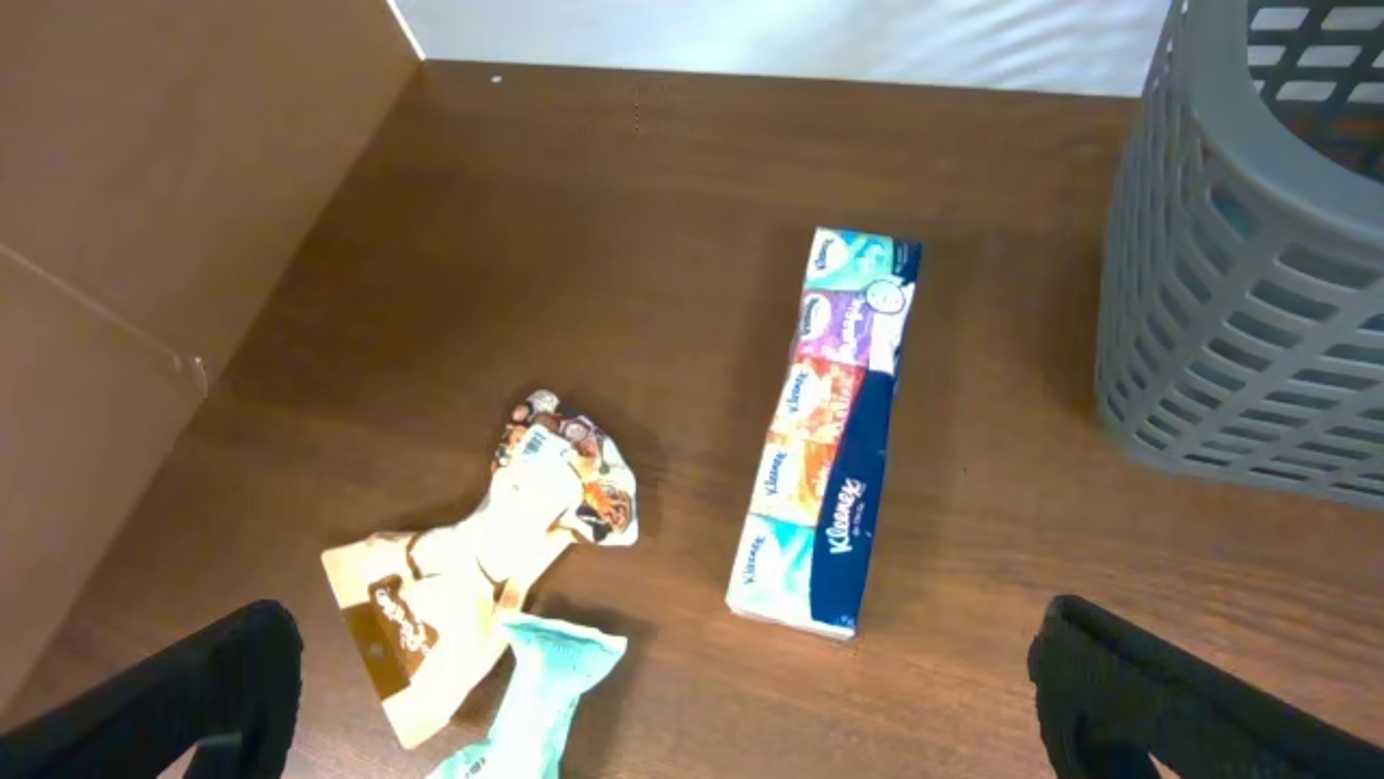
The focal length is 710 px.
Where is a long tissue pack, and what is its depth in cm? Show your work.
Location: (801, 572)
Edges: (774, 415), (885, 442)
Apparent span = √((885 - 774)² + (442 - 415)²) = 114 px
Actual span ≈ 6.9 cm
Depth = focal length · actual span / apparent span = 710 · 6.9 / 114 = 43.0 cm
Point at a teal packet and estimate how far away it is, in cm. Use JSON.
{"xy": [569, 656], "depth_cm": 42.8}
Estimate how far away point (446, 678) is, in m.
0.441
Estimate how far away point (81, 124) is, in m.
0.490
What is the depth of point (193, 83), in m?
0.554
